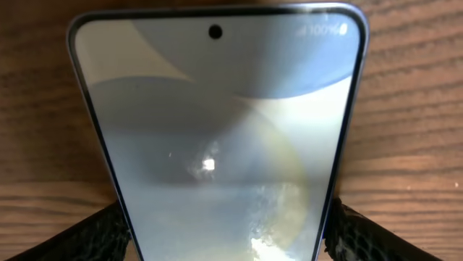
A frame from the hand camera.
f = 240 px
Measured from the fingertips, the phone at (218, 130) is 0.040 m away.
